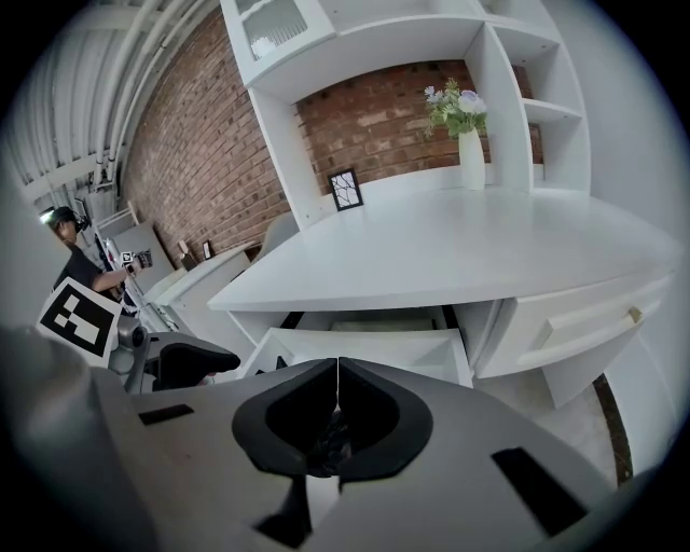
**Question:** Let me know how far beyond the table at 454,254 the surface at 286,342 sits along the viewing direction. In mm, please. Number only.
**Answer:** 167

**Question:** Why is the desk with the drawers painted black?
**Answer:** It isn't black; the desk is white.

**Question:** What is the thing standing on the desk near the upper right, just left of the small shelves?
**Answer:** It is a white vase holding flowers and green leaves.

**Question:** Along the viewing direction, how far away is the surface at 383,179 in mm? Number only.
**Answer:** 549

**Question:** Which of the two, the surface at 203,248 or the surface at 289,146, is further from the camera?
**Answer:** surface at 203,248

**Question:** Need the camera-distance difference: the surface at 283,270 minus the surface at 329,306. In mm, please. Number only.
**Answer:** 95

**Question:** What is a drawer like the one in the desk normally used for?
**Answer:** Storing small items.

